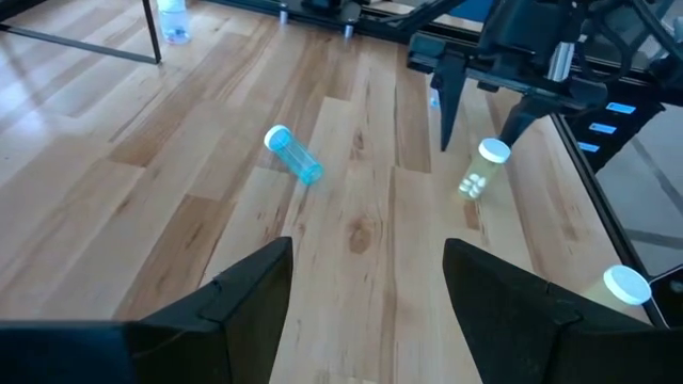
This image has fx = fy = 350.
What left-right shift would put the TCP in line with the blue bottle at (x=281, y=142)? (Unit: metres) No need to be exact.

I'd say 0.07 m to the left.

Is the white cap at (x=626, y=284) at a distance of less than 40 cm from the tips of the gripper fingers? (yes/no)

Yes.

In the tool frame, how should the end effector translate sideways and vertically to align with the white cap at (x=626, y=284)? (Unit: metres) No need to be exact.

Move 0.18 m to the right and 0.08 m down.

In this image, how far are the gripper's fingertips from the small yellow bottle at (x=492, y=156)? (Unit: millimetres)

236 mm from the fingertips.

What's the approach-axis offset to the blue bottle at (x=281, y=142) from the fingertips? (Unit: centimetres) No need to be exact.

Around 24 cm to go.

